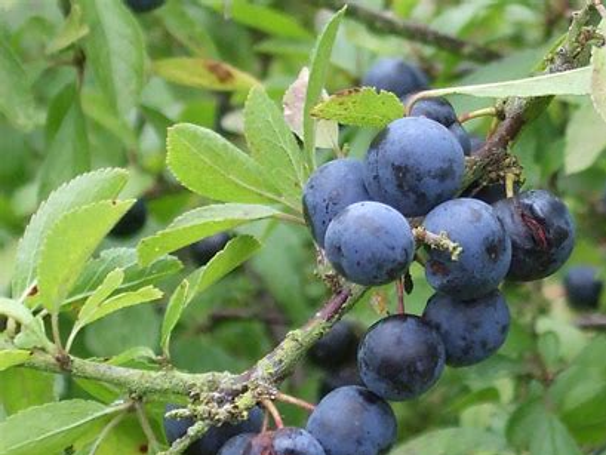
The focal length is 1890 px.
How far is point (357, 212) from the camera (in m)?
0.24
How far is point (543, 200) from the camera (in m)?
0.25
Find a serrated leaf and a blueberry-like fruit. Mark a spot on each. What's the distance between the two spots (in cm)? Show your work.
Serrated leaf: at (317, 80), depth ≈ 25.8 cm
Blueberry-like fruit: at (473, 245), depth ≈ 24.0 cm
Offset across the image ≈ 3.0 cm
Depth offset = 25.8 − 24.0 = 1.8 cm
Straight-line distance = √(offset across the image² + depth offset²) = √(3.0² + 1.8²) = 3.5 cm
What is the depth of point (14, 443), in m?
0.26
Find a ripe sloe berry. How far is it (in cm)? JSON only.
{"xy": [414, 165], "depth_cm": 24.2}
